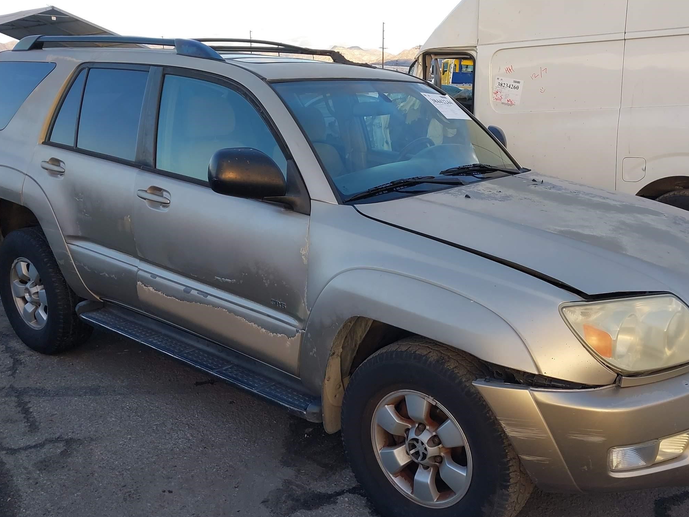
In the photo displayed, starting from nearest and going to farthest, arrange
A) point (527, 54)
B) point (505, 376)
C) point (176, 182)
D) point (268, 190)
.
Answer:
point (505, 376), point (268, 190), point (176, 182), point (527, 54)

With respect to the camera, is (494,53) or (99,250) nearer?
(99,250)

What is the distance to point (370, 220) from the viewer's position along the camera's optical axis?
265 cm

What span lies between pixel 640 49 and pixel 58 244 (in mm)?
4820

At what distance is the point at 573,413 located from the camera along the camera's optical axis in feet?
6.89

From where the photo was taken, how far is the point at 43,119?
4076 millimetres

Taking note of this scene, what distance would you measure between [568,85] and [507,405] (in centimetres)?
470

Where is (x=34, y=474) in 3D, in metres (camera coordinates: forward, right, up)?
(3.08, -1.40, -0.98)

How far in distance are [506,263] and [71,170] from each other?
102 inches

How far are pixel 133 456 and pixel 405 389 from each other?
1526 millimetres

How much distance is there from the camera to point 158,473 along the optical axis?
3.09 meters

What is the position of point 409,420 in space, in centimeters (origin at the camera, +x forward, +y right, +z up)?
(254, 25, -62)

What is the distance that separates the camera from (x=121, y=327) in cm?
369

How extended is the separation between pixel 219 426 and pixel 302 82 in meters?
1.78

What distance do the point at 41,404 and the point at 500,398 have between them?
2705 mm

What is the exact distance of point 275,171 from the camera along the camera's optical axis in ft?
9.05

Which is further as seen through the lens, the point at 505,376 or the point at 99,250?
the point at 99,250

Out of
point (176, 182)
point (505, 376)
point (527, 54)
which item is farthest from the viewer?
point (527, 54)

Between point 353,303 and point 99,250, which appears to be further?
point 99,250

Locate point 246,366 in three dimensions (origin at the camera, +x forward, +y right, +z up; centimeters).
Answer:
(315, -46, -50)

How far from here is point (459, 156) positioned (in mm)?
3504

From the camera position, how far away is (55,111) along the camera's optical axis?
4.04 meters

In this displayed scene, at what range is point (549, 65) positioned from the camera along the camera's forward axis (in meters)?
6.22
